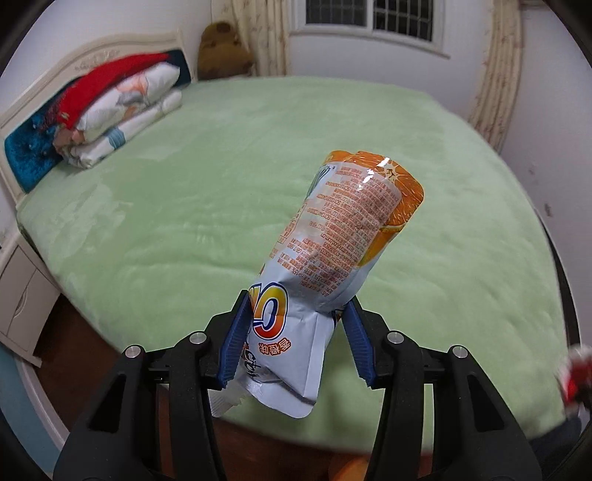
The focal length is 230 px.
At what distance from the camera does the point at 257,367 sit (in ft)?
0.299

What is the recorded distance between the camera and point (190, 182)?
1.257ft

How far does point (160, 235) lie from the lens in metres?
0.291

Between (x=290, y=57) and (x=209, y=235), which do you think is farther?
(x=290, y=57)

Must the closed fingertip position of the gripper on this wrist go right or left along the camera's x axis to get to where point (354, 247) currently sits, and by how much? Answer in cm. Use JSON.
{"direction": "right", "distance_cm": 2.3}

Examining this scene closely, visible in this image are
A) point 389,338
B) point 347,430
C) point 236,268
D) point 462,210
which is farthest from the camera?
point 462,210

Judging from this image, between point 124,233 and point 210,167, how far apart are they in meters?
0.210

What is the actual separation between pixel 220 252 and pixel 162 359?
8.16 inches

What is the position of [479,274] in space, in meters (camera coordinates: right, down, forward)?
(0.233, 0.037, 0.225)

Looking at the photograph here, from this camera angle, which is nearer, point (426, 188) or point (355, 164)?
point (355, 164)

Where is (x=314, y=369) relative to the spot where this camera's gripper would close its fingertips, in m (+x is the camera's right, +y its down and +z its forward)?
(0.007, 0.017, -0.044)

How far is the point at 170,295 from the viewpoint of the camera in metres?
0.227

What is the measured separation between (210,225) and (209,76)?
207.9cm

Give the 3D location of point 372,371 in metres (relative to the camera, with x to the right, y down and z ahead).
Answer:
(0.023, 0.040, 0.062)

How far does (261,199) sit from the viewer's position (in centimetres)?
33.0

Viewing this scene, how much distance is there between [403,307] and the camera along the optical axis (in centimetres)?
20.9

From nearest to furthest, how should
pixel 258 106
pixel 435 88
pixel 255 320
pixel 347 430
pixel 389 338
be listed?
pixel 389 338, pixel 255 320, pixel 347 430, pixel 258 106, pixel 435 88

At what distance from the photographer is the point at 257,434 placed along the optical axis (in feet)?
0.483

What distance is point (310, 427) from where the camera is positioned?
15.1 centimetres

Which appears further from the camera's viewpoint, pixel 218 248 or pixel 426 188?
pixel 426 188

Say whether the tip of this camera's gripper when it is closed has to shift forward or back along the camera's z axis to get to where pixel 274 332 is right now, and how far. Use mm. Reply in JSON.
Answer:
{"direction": "back", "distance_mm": 40}

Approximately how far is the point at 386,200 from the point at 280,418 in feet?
0.619

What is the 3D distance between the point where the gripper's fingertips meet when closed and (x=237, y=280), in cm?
12.5

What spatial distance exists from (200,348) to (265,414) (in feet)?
0.478

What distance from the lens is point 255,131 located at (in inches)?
20.82

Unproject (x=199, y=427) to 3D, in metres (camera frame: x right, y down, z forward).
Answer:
(-0.024, 0.044, 0.038)

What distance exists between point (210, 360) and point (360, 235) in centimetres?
7.4
